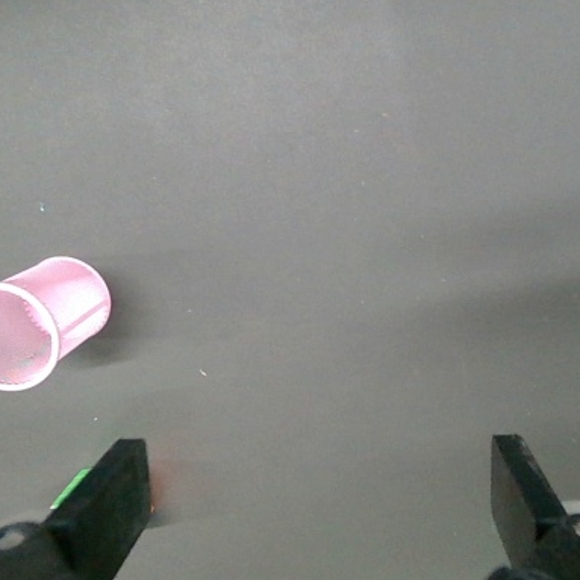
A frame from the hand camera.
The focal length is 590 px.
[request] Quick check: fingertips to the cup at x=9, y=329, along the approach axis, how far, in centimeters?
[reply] 33.8
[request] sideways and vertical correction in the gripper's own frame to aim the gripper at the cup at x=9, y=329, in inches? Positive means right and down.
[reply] -11.5, 1.3
